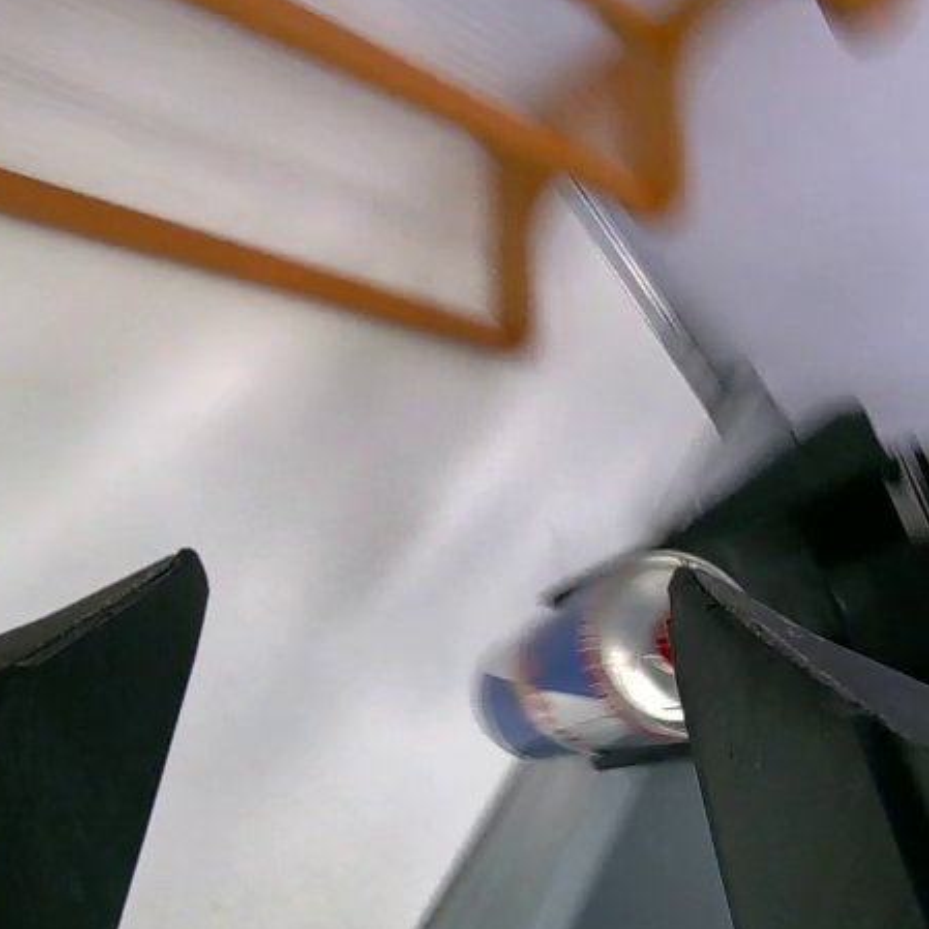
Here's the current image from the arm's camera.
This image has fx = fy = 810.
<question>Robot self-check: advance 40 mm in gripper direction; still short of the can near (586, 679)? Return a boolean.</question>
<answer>false</answer>
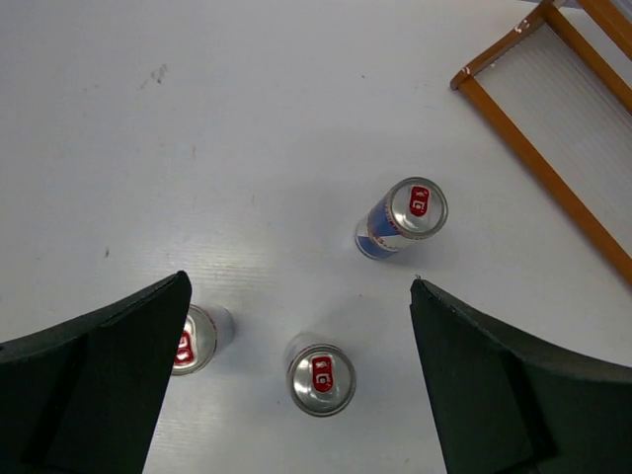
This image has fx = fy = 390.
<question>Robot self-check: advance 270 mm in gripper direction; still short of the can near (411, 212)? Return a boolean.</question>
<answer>false</answer>
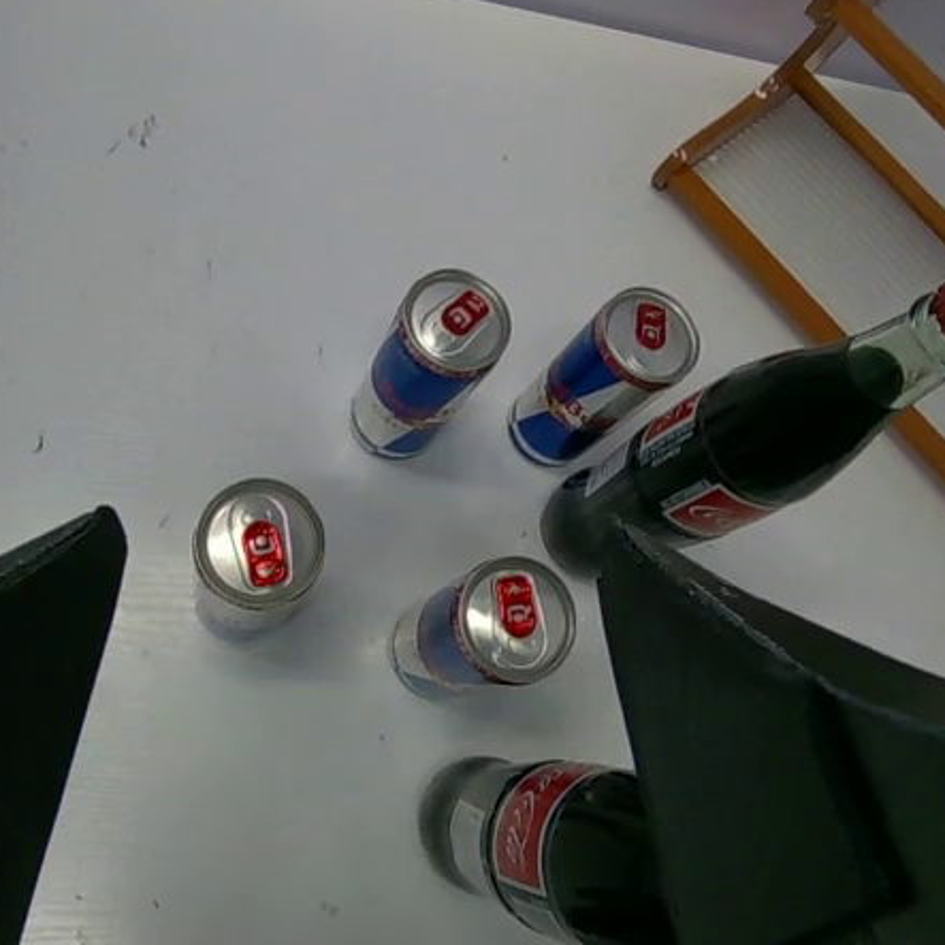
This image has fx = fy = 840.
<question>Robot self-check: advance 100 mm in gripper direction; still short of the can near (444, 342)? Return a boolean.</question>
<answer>true</answer>
